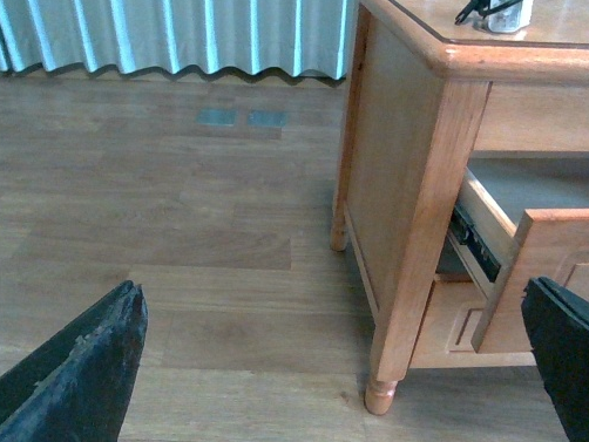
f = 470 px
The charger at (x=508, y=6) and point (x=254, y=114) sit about 131 cm from each other.
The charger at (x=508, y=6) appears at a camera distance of 35 cm.
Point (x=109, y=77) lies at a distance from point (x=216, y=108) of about 57 cm.
